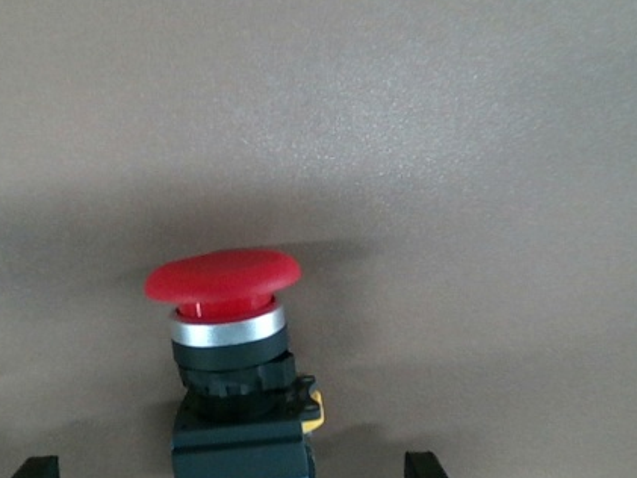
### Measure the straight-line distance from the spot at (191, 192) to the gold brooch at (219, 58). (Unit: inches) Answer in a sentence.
I can't see the gold brooch here.

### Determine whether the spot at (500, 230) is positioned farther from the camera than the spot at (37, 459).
Yes.

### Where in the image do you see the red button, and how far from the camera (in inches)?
(230, 401), 5.9 inches

